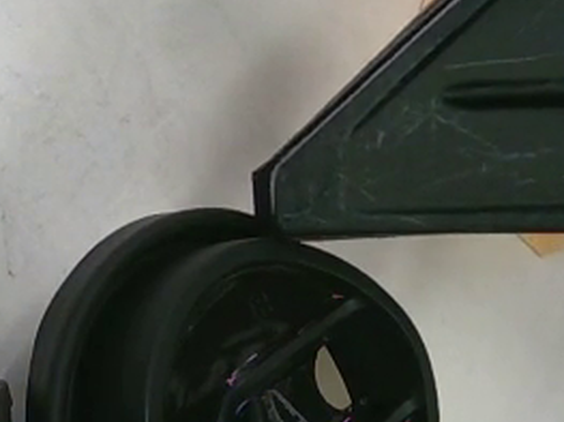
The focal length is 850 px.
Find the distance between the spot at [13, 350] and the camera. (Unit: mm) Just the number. 227
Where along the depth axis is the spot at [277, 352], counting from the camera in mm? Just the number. 149
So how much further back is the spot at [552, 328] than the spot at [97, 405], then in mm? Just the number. 282
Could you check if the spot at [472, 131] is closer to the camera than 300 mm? yes
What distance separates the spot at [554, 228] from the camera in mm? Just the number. 154
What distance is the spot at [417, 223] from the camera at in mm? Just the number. 152
